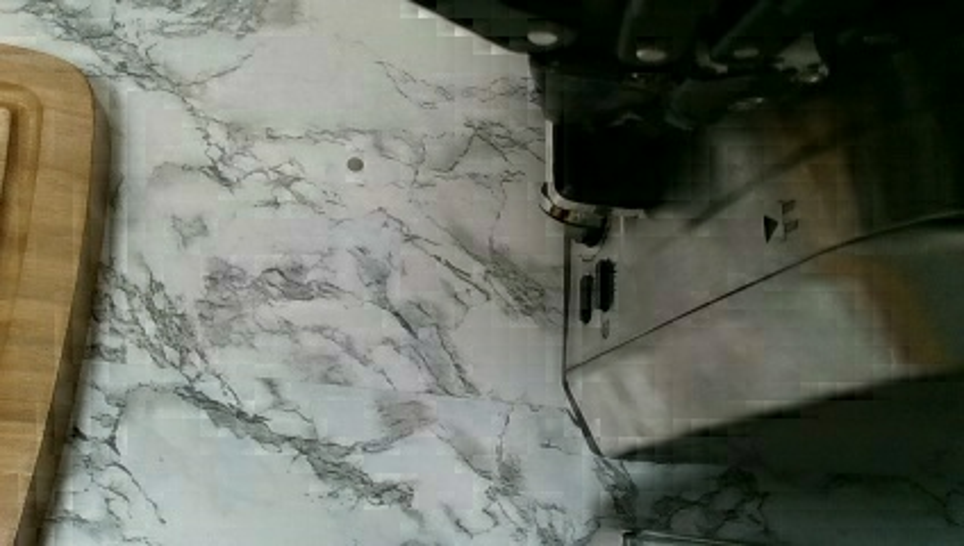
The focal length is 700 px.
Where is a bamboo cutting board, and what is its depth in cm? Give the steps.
Location: (55, 153)
Endpoints: (54, 58), (54, 474)
Size in pixels = 474 - 58 = 416 px
Physical size ≈ 13.9 cm
Depth = focal length * physical size / size in pixels = 700 * 13.9 / 416 = 23.4 cm
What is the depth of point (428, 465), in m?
0.247
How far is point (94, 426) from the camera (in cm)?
22.7
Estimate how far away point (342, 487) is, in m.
0.239
